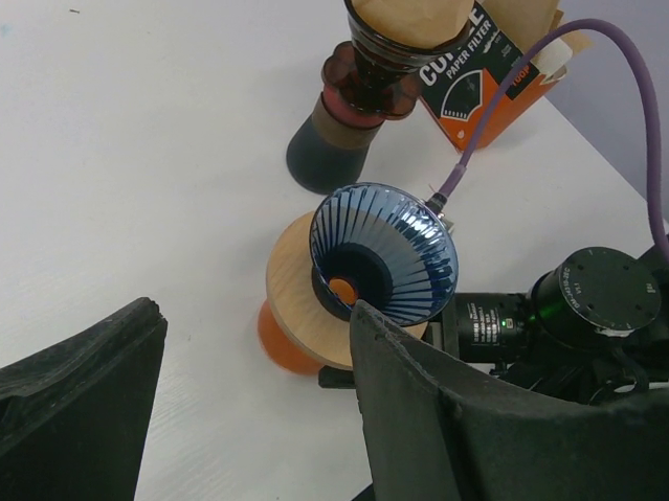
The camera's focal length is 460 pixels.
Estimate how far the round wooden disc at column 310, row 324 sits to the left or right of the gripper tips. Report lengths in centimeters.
right 3.1

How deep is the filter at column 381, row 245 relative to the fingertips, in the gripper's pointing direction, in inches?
4.9

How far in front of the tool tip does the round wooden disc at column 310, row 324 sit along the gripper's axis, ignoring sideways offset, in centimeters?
7.1

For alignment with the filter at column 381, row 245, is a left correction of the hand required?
No.

